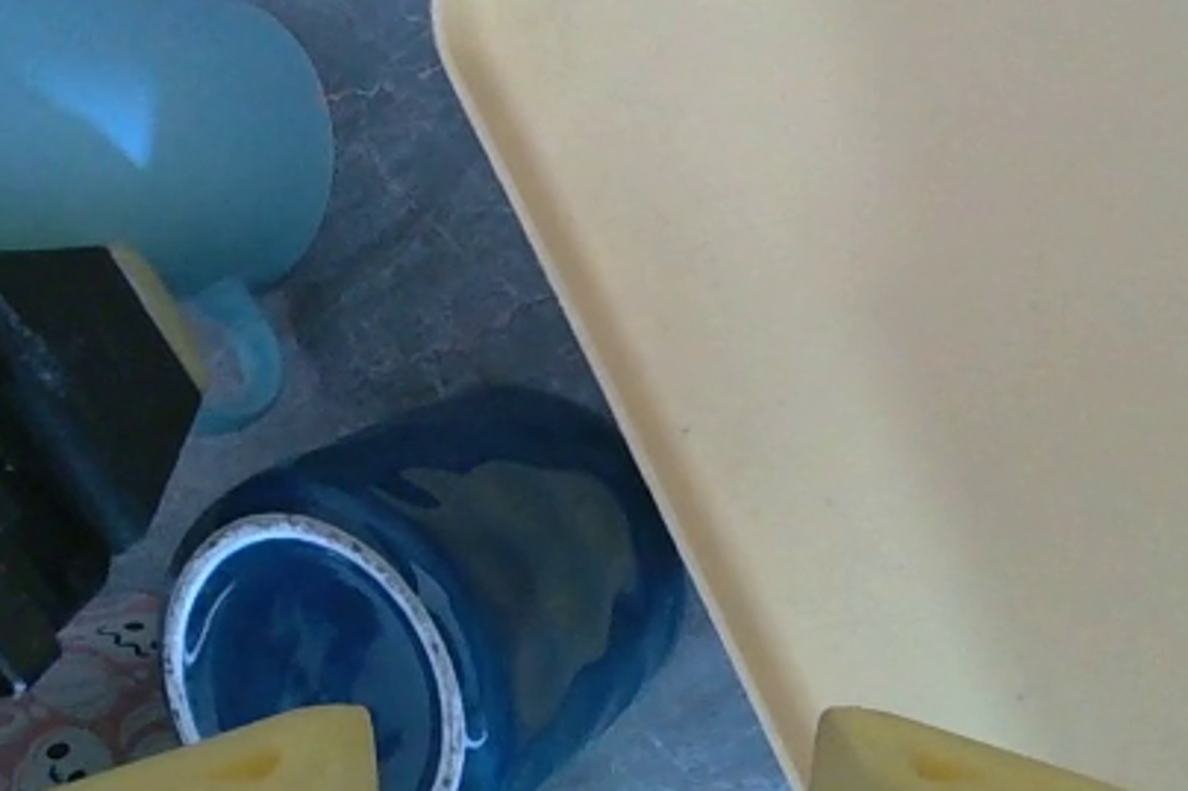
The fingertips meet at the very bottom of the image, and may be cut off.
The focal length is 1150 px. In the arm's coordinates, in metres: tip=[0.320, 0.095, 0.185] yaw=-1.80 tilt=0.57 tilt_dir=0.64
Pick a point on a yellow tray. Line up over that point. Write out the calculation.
Yellow tray: at (1057, 163)
Spot straight below the gripper: (942, 422)
Error right in the picture ≈ 0.021 m
Error up in the picture ≈ 0.054 m
Picture right, in the arm's axes = (cos(yaw), sin(yaw)) = (cos(-1.80), sin(-1.80)) = (-0.227, -0.974)
Picture up, in the arm's axes = (-sin(yaw), cos(yaw)) = (0.974, -0.227)
Move = error right * picture right + error up * picture up = 0.021 * (-0.227, -0.974) + 0.054 * (0.974, -0.227) = (0.048, -0.033) m
New position = tip + move = (0.320, 0.095) + (0.048, -0.033) = (0.368, 0.062) m
Length of the move = sqrt(0.048^2 + (-0.033)^2) = 0.058 m
Lined up before the move (within 0.02 m)? 0.058 >= 0.02, so no
